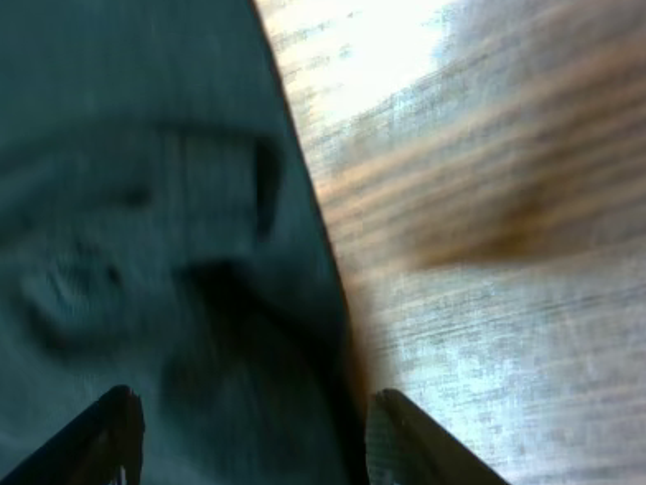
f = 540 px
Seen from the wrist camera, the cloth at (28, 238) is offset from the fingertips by 6.6 centimeters to the left.
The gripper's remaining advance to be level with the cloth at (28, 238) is 6.9 centimeters.
